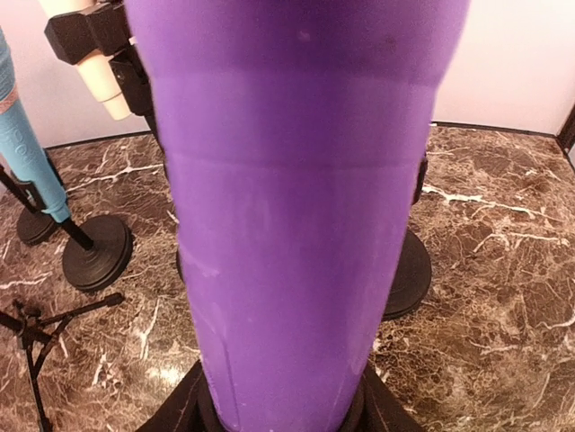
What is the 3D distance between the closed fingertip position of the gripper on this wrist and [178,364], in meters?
0.227

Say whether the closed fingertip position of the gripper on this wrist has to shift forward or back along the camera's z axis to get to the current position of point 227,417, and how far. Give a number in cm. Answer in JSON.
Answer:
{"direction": "back", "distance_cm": 2.8}

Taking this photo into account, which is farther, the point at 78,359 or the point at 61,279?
the point at 61,279

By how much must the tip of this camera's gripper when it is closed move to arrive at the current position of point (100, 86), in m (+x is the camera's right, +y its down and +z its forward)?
(-0.119, -0.138, 0.075)

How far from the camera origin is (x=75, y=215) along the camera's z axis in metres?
0.409

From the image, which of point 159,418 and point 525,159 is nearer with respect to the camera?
point 159,418

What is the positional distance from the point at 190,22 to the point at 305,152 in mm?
22

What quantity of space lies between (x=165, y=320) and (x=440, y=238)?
320mm

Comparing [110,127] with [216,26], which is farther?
[110,127]

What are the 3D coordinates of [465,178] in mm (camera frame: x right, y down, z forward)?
(255, -52, 366)

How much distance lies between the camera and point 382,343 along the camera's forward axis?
0.266 meters

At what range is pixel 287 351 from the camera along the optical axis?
0.051m

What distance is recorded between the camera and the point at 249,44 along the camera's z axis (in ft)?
0.104

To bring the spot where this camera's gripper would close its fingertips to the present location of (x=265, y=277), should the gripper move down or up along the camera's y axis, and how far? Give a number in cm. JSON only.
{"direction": "up", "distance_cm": 4.3}

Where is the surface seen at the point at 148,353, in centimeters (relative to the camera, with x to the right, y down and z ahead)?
(-13.7, 14.3, 28.2)

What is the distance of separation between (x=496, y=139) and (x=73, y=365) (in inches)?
26.61

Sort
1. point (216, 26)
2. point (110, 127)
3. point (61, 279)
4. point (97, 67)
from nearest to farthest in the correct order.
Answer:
point (216, 26) → point (97, 67) → point (61, 279) → point (110, 127)

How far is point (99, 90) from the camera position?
0.170 metres

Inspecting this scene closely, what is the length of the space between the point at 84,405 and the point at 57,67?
0.532 metres

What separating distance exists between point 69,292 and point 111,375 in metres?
0.136

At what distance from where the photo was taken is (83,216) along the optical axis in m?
0.407

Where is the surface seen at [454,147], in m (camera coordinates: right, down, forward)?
(0.262, -0.103, 0.402)

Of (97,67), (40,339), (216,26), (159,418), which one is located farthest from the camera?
(40,339)

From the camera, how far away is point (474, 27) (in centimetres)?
31.8

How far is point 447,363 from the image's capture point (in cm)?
24.2

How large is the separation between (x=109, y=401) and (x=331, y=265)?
33.5cm

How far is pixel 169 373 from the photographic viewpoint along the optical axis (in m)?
0.268
